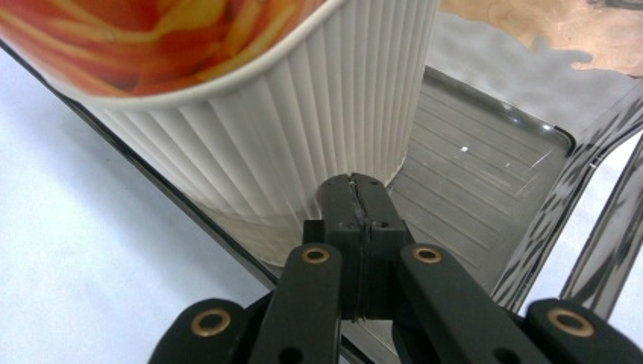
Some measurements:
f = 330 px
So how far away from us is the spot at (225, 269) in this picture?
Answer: Roughly 0.156 metres.
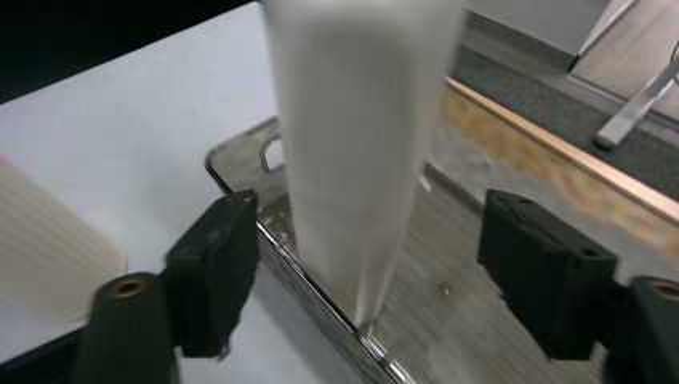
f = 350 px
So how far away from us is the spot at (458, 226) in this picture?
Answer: Roughly 0.250 metres.
